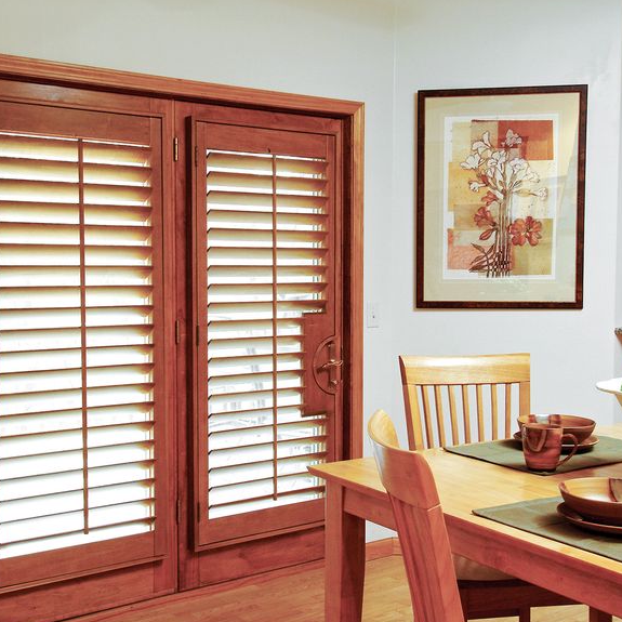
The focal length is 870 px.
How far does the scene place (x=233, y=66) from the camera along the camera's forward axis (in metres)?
3.49

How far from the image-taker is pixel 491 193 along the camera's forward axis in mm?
3858

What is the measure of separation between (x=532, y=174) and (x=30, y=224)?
6.97 ft

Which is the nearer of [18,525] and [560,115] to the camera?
[18,525]

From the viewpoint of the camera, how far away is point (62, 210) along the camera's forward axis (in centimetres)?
314

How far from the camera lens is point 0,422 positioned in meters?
3.06

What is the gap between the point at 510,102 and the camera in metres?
3.84

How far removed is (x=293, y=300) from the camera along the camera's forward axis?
3689 millimetres

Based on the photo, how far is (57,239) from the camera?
10.3 ft

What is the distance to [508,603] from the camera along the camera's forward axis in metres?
2.22

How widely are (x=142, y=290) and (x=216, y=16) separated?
3.67 feet

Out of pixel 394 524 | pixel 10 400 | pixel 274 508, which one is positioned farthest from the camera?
pixel 274 508

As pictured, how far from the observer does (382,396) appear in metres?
3.94

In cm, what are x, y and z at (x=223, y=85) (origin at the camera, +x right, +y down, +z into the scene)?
(-35, -89, 345)

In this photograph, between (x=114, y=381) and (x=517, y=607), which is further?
(x=114, y=381)

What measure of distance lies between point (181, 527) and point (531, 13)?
2662 mm

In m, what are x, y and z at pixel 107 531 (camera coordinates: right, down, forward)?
(-0.77, 0.84, 3.31)

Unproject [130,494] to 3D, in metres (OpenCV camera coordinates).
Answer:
(-0.69, 0.70, 3.34)

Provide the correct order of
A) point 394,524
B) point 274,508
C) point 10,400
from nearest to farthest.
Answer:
point 394,524 → point 10,400 → point 274,508

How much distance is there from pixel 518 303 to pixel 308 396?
103 cm

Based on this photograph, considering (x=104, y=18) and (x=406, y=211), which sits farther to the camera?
(x=406, y=211)

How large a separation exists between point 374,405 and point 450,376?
45.2 inches

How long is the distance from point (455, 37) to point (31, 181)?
1961 millimetres
